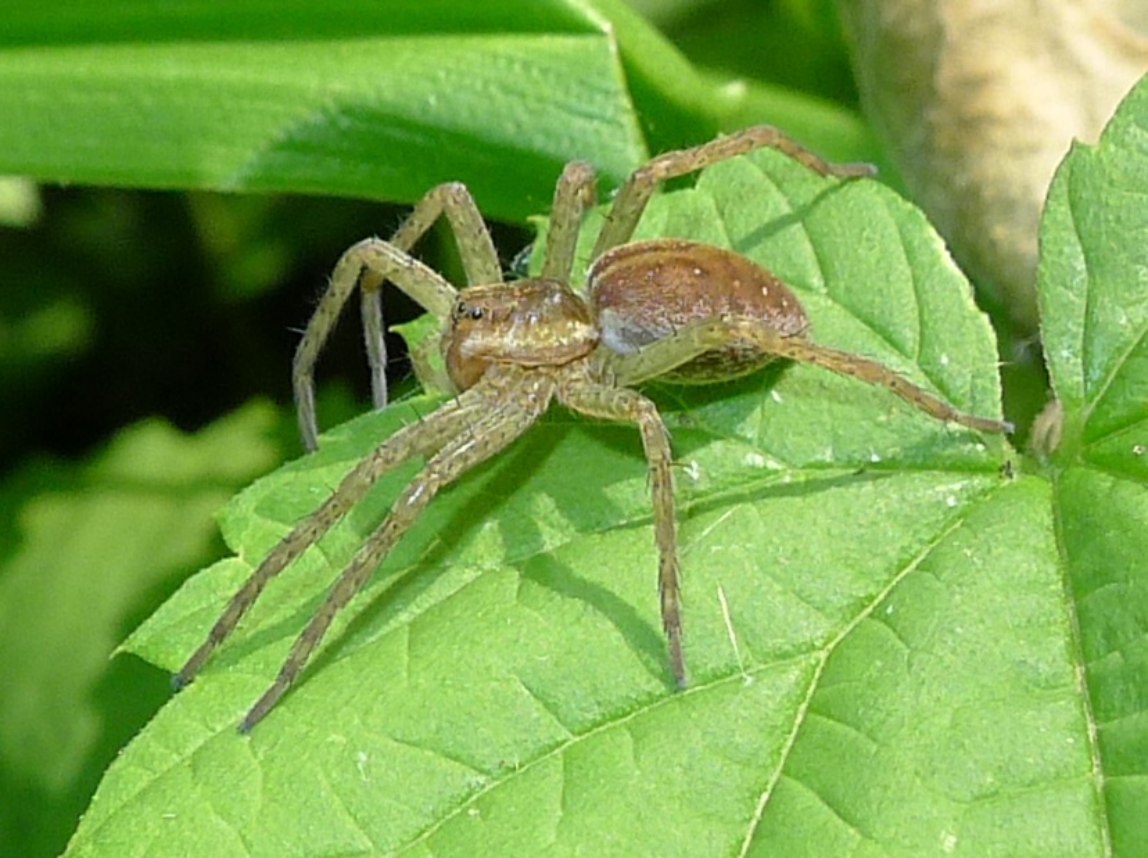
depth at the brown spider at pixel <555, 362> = 95 millimeters
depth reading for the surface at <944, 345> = 85 millimeters
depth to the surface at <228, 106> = 104 millimeters
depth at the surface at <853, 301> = 88 millimeters
